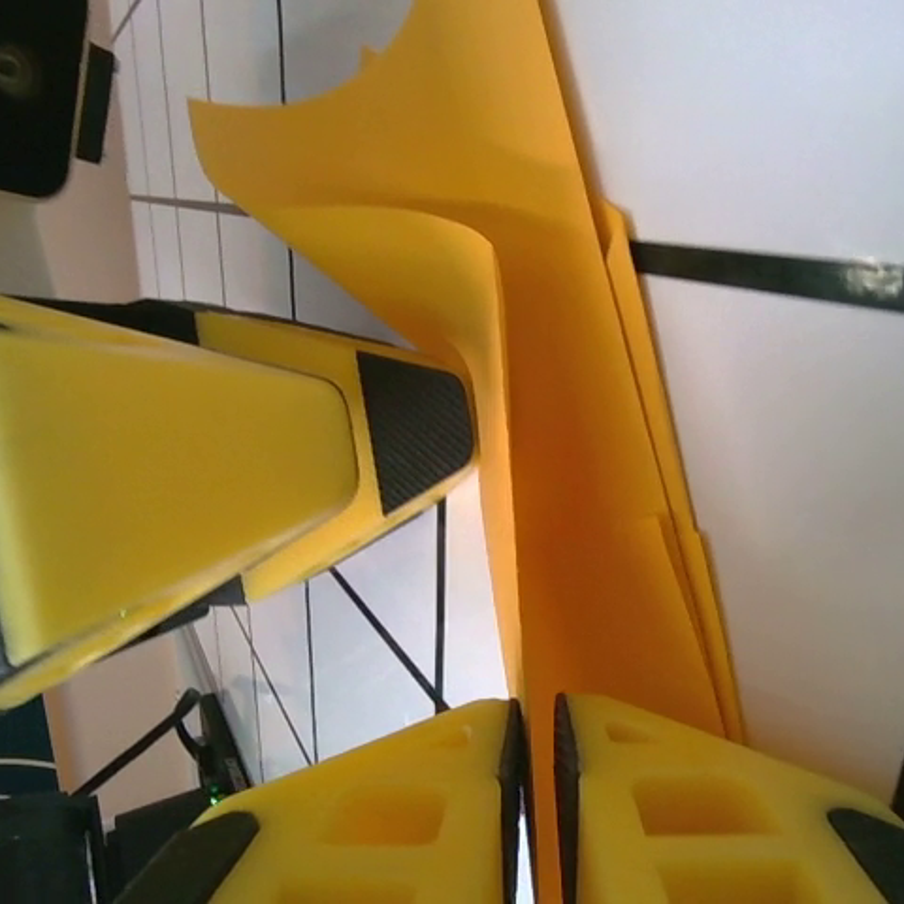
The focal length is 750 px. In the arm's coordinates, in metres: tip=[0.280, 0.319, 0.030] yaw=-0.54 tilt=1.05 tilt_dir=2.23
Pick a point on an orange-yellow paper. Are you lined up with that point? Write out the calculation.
Orange-yellow paper: pixel (451, 127)
Going straight down, the gripper lands at: (539, 734)
Error right in the image ≈ -0.037 m
Error up in the image ≈ 0.083 m
Image right, in the arm's axes = (cos(yaw), sin(yaw)) = (cos(-0.54), sin(-0.54)) = (0.858, -0.514)
Image up, in the arm's axes = (-sin(yaw), cos(yaw)) = (0.514, 0.858)
Move = error right × image right + error up × image up = -0.037 × (0.858, -0.514) + 0.083 × (0.514, 0.858) = (0.011, 0.090) m
New position = tip + move = (0.280, 0.319) + (0.011, 0.090) = (0.291, 0.409) m
Distance to move = √(0.011² + 0.090²) = 0.091 m
Lined up (within 0.02 m)? 0.091 ≥ 0.02, so no
